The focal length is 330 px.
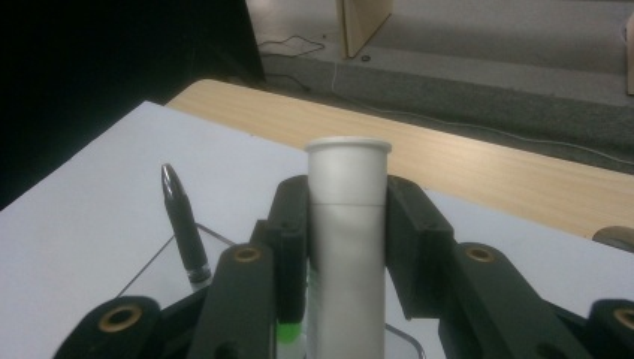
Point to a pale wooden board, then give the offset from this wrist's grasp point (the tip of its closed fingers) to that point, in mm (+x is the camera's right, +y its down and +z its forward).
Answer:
[479,157], offset (155, -28, 215)

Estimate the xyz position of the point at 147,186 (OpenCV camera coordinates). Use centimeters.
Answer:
(-17.9, 0.7, 34.3)

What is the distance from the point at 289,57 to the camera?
70.35 inches

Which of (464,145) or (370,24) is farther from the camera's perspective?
(370,24)

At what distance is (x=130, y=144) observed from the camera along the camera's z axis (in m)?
0.40

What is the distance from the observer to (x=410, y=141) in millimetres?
357

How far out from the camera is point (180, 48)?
108.3cm

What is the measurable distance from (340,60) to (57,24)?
4.007 ft

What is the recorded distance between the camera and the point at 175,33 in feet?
3.46

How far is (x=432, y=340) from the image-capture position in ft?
0.68

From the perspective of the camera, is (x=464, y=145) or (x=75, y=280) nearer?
(x=75, y=280)

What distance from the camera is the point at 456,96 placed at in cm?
144.3

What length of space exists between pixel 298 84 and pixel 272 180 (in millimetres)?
1610

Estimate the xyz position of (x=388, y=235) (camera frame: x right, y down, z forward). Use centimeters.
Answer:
(1.8, 1.4, 8.2)

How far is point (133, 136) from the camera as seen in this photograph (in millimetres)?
404

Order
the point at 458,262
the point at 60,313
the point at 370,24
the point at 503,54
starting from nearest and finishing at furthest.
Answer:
the point at 458,262
the point at 60,313
the point at 503,54
the point at 370,24

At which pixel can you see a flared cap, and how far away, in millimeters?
(347, 177), 75 millimeters

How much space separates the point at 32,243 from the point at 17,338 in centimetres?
9.8

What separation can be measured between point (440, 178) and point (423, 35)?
1.69 metres
